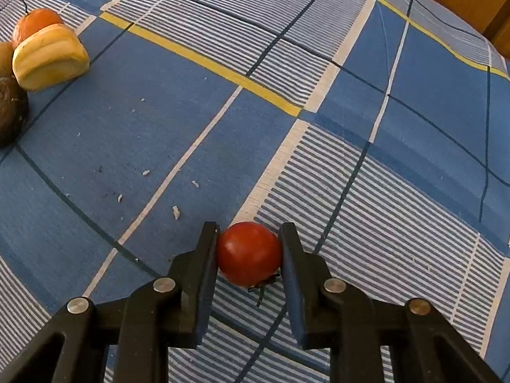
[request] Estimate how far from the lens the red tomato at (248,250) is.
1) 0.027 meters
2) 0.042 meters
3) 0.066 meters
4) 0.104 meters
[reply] 4
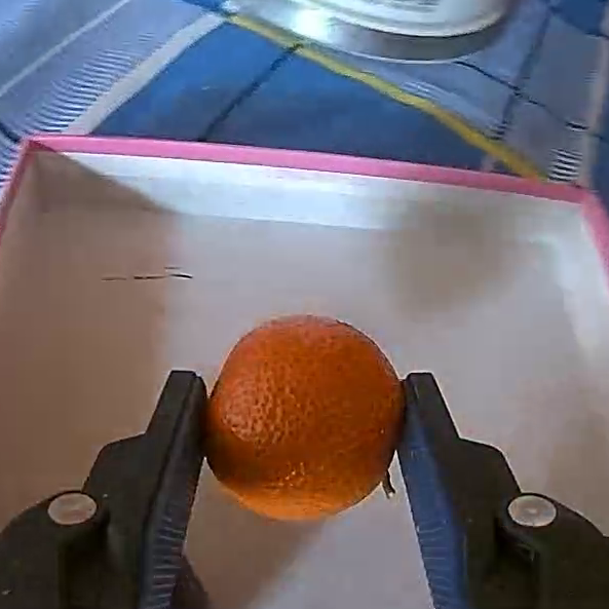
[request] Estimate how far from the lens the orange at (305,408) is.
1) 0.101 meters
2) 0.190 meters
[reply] 1
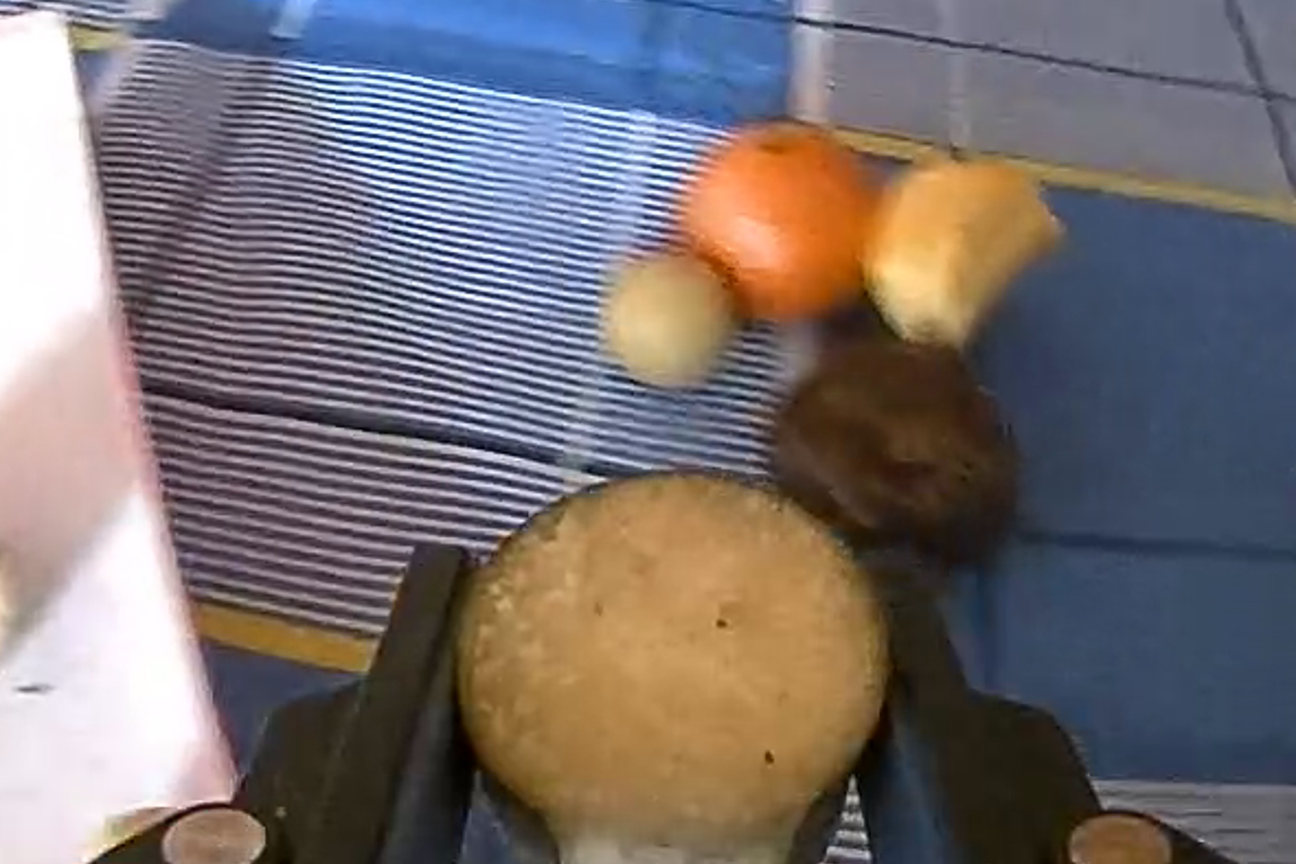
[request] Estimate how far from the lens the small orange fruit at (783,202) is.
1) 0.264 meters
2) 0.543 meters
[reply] 1
